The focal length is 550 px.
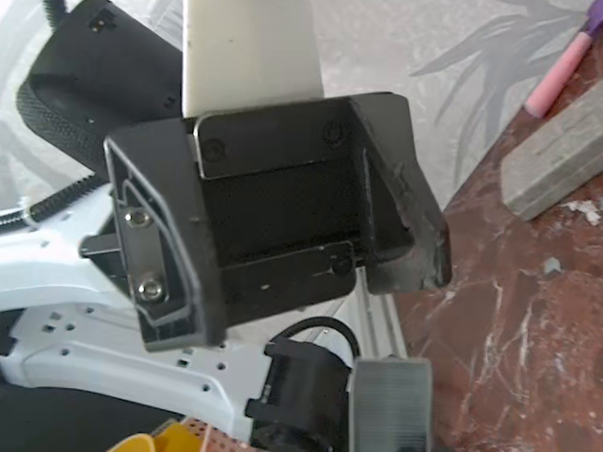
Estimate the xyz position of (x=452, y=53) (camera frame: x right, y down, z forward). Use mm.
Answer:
(203, -217, 692)

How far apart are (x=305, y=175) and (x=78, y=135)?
4.45 inches

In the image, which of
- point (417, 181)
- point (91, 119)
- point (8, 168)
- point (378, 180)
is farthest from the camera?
point (8, 168)

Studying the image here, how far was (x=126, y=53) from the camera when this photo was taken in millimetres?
254

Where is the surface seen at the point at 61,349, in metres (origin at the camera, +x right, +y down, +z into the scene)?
(-0.170, 0.082, 0.471)

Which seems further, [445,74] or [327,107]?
[445,74]

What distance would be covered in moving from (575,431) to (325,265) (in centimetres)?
27.4

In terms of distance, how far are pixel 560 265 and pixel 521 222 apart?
86 mm

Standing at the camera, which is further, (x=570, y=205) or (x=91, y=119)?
(x=570, y=205)

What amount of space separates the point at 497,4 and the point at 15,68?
0.59 m

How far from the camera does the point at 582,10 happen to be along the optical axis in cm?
65.7

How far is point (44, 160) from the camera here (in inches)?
30.11

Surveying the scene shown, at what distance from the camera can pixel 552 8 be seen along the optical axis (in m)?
0.66

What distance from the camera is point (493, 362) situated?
1.560 feet

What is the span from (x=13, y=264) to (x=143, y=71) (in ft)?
0.57

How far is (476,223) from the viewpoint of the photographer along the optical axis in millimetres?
599

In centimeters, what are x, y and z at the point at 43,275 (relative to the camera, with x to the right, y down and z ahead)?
(-14.4, 2.4, 36.6)

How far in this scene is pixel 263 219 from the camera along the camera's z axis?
0.20 metres

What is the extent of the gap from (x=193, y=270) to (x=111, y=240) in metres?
0.23

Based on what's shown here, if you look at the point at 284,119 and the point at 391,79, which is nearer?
the point at 284,119

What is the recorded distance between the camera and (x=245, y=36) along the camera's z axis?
19.1 centimetres

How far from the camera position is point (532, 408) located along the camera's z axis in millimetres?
411

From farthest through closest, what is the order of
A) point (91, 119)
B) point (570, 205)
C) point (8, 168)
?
point (8, 168) > point (570, 205) > point (91, 119)
